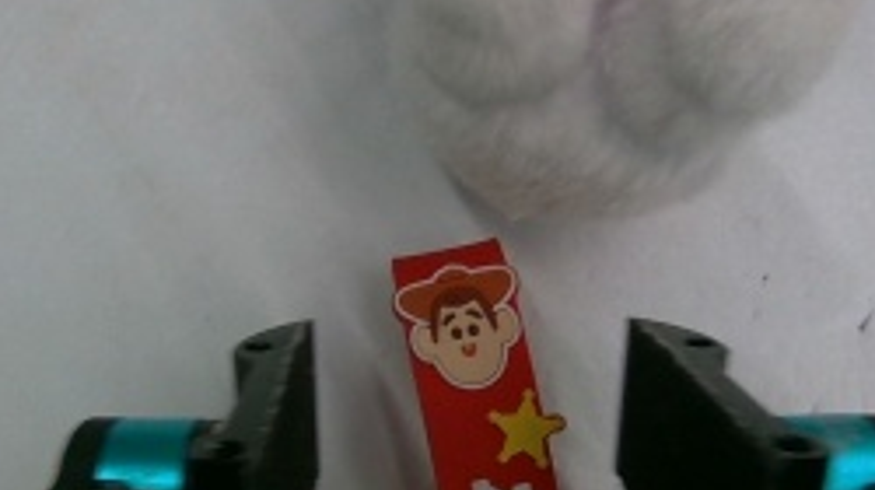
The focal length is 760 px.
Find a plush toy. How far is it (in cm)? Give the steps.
Location: (600, 50)
Edge pixels: (397, 75), (817, 75)
Size in pixels = 817 - 397 = 420 px
Actual size ≈ 4.6 cm
Distance = focal length * actual size / size in pixels = 760 * 4.6 / 420 = 8.3 cm
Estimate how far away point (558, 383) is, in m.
0.12
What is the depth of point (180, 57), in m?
0.13
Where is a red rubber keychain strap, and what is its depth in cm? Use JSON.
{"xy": [488, 421], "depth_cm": 10.4}
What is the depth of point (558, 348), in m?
0.12
